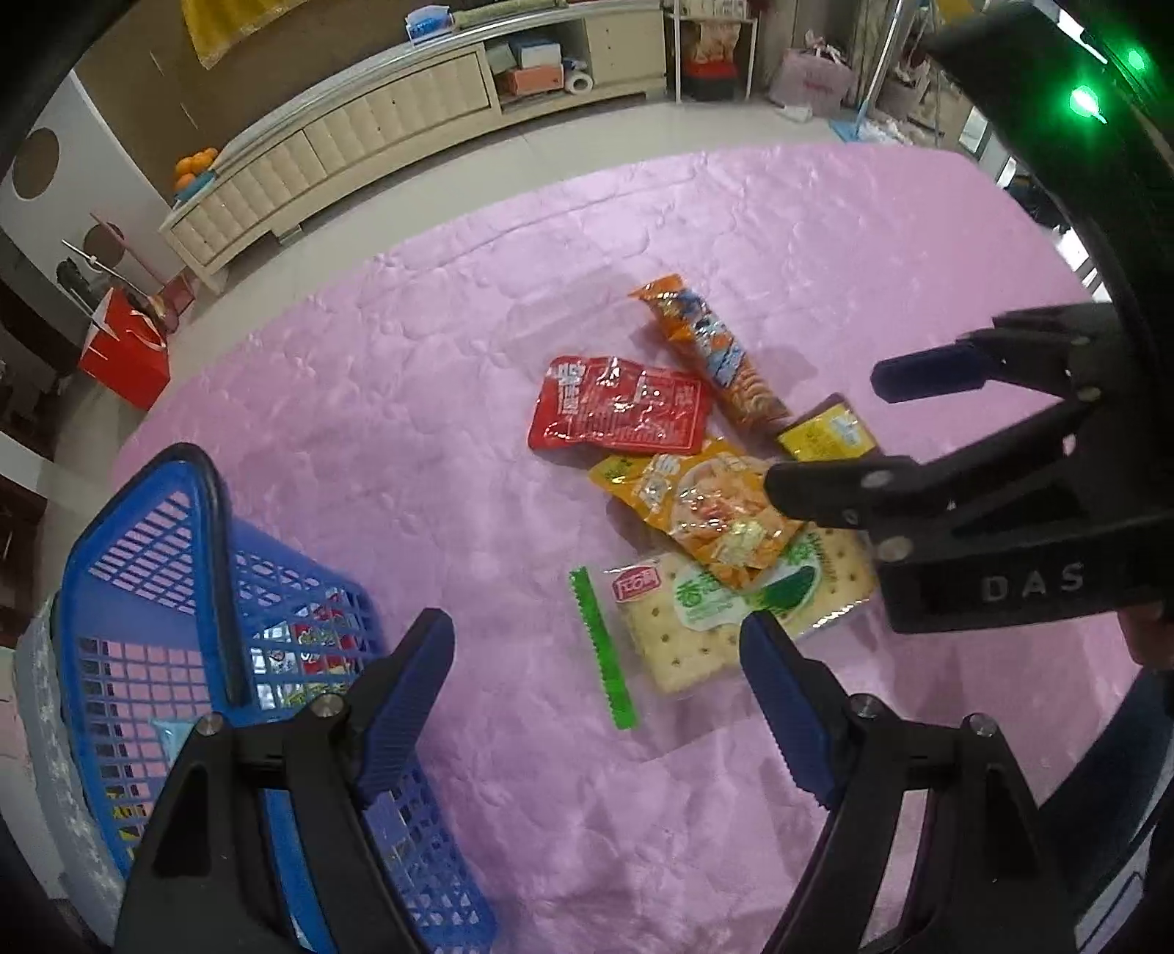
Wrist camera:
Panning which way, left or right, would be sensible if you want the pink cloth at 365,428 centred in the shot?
left
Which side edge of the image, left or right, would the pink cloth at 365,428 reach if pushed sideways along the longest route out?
right
